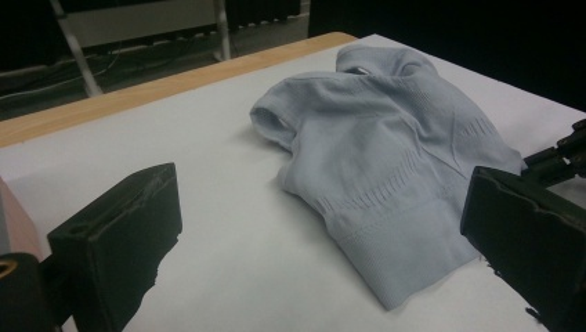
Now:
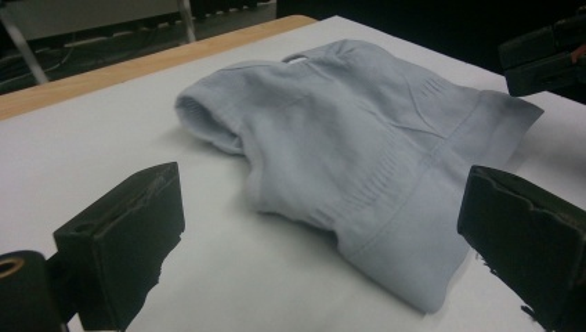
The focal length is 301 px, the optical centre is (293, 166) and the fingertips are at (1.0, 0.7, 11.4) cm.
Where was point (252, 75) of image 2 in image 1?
[311, 87]
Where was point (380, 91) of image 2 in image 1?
[424, 118]
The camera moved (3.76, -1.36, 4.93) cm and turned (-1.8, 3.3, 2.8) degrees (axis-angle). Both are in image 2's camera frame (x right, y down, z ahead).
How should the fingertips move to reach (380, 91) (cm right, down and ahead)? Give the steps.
In image 1: (424, 118)
Lens distortion: small
Corrected for the turn = (424, 118) rotated by (1.8, -3.3, -2.8) degrees = (402, 104)
Shift in x = 402 - 380 = 22 px
Pixels from centre = 402 - 293 = 109 px
Depth = (focal length * move right - pixels from centre * move ahead) / shift = (301 * 3.76 - 109 * 4.93) / 22 = (1131.76 - 537.37) / 22 = 594.39 / 22 = 27.0 cm
Right of the camera = (x - centre x) * depth / focal length = (380 - 293) * 27.0 / 301 = 7.8 cm
Down from the camera = (y - centre y) * depth / focal length = (91 - 166) * 27.0 / 301 = -6.7 cm
From the fingertips = (right, down, depth) - fingertips = (7.8, -6.7, 27.0) - (1.0, 0.7, 11.4) = (6.8, -7.4, 15.6) cm
Would the fingertips close on that exact spot? no
